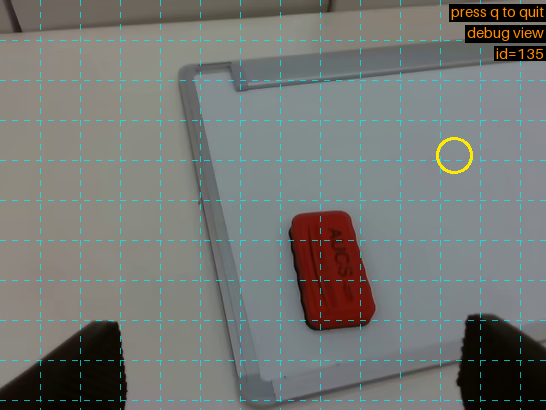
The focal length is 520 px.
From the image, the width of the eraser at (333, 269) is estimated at 5.7 cm.
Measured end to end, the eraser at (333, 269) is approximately 10.8 cm.
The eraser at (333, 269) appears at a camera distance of 44.3 cm.
